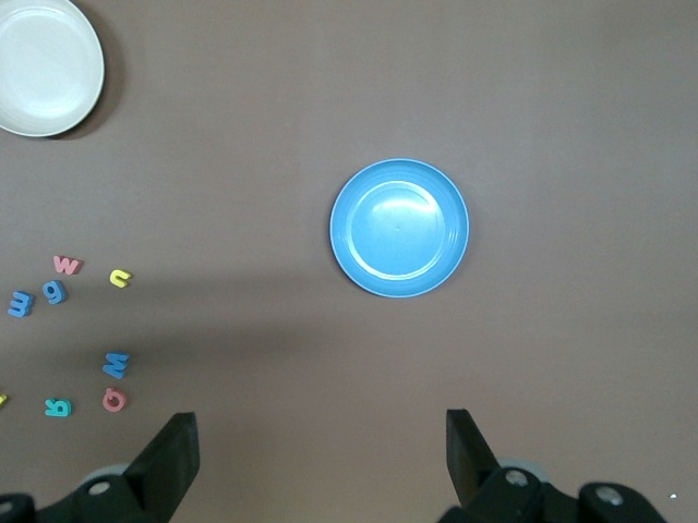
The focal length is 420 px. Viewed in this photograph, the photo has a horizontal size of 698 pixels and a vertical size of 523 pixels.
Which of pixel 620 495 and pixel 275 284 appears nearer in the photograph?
pixel 620 495

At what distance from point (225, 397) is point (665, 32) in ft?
2.74

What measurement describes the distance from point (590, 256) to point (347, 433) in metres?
0.46

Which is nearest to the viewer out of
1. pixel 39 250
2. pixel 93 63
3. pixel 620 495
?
pixel 620 495

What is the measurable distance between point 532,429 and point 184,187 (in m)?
0.65

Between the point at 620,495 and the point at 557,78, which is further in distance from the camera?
the point at 557,78

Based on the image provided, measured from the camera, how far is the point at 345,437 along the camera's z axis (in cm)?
65.6

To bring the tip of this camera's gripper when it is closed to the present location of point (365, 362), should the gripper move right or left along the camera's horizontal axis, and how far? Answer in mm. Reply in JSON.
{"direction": "right", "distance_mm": 33}

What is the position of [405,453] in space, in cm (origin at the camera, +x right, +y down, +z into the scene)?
(8.4, 29.9, 65.9)

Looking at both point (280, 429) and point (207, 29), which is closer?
point (207, 29)

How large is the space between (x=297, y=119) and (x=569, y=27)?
0.41 m

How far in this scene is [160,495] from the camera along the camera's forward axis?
12.1 centimetres

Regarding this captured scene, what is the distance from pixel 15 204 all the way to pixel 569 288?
0.83 metres

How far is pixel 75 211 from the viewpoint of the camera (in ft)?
2.03

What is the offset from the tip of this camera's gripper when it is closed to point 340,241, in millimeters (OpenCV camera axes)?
(-4, -91, 445)

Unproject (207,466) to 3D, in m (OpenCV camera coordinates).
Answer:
(-0.227, 0.322, 0.662)

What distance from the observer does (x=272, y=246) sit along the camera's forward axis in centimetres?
62.5

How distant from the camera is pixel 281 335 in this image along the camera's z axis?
25.18 inches

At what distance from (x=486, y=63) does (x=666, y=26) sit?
0.842 feet

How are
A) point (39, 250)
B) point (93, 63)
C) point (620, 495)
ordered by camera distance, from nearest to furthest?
point (620, 495)
point (93, 63)
point (39, 250)

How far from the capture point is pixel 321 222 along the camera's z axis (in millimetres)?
622

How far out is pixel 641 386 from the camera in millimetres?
647

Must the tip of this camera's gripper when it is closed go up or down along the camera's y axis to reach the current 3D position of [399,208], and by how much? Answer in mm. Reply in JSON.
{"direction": "up", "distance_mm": 139}

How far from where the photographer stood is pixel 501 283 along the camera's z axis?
632 mm

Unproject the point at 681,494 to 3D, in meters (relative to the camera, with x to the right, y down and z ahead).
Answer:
(0.522, 0.366, 0.664)

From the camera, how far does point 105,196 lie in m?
0.62

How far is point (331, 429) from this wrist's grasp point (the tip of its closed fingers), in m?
0.53
